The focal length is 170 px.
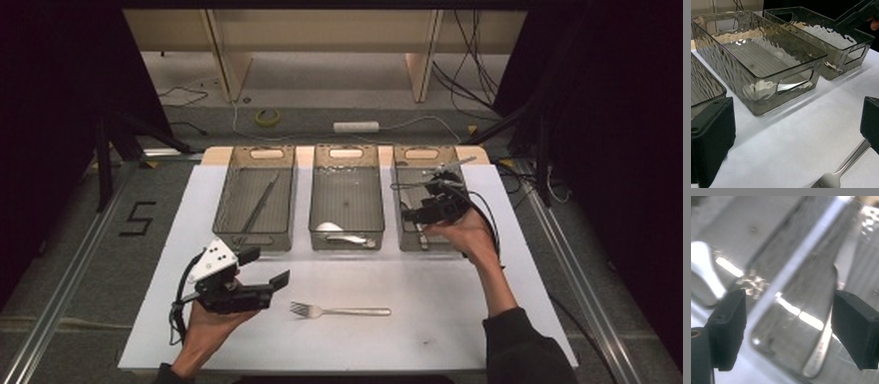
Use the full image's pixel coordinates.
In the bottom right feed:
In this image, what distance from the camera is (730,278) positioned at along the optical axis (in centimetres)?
23.1

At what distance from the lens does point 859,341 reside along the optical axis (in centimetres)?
7.6

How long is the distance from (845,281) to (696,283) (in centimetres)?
19.9

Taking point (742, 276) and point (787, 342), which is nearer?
point (742, 276)

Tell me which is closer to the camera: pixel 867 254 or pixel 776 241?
pixel 776 241

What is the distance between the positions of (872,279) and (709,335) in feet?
0.69

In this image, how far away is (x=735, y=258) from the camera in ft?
0.80

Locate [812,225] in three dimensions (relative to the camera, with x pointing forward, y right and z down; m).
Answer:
(0.246, 0.039, -0.092)

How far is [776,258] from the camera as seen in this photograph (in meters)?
0.19

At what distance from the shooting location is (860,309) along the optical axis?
0.08 metres

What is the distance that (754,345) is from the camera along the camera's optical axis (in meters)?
0.20

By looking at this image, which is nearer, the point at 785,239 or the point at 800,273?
the point at 785,239

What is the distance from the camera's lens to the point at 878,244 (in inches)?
9.46

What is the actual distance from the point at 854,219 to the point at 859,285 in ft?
0.35

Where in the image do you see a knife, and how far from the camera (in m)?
[821,352], 0.188 m

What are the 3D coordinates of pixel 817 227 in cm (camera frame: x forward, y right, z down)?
(25.6, 4.8, -9.3)

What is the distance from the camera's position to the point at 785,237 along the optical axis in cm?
18.6

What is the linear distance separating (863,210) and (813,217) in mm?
88
